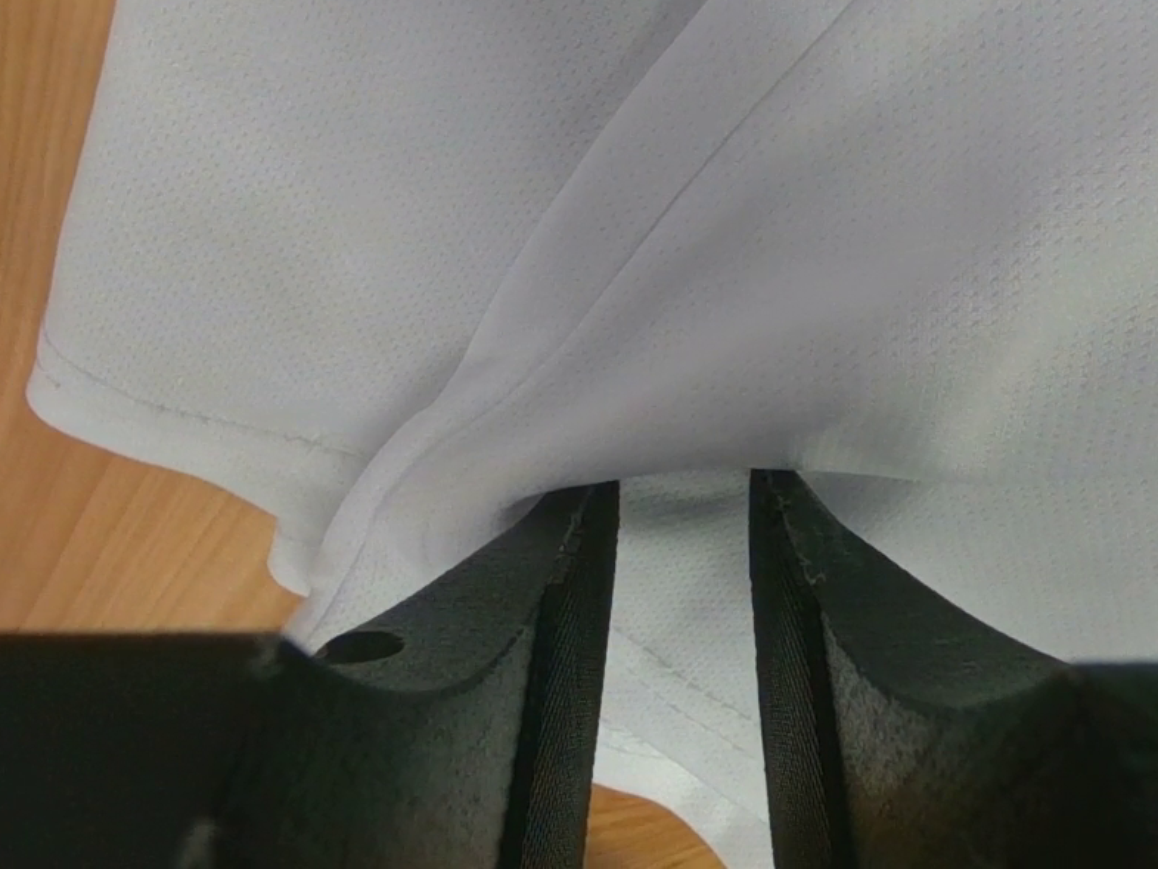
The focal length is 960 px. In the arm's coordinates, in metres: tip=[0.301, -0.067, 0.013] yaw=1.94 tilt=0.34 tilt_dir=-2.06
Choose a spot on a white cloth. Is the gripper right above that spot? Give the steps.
White cloth: at (986, 158)
Where the gripper would land: (684, 464)
Offset right in the picture ~ 0.037 m
Offset up in the picture ~ 0.053 m
Picture right, in the arm's axes = (cos(yaw), sin(yaw)) = (cos(1.94), sin(1.94)) = (-0.361, 0.933)
Picture up, in the arm's axes = (-sin(yaw), cos(yaw)) = (-0.933, -0.361)
Move = offset right * picture right + offset up * picture up = 0.037 * (-0.361, 0.933) + 0.053 * (-0.933, -0.361) = (-0.063, 0.015) m
New position = tip + move = (0.301, -0.067) + (-0.063, 0.015) = (0.238, -0.052) m
Length of the move = sqrt((-0.063)**2 + 0.015**2) = 0.065 m
Lined up (within 0.02 m)? 0.065 >= 0.02, so no
